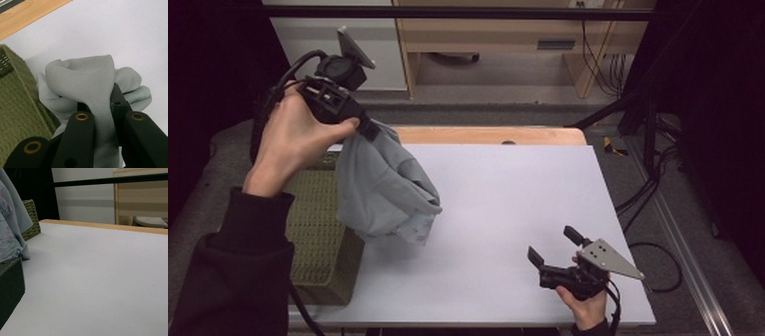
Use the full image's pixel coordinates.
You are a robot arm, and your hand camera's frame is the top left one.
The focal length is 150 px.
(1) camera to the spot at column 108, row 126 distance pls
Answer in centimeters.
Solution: 8.1 cm
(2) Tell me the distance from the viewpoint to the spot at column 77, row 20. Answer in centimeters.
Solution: 47.2 cm
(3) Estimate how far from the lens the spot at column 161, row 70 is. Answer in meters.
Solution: 0.449 m
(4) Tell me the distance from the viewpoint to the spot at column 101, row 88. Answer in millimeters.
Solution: 91 mm
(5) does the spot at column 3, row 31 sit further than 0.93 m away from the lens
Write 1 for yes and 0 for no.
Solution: 0
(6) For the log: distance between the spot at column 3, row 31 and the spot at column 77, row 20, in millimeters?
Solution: 231 mm
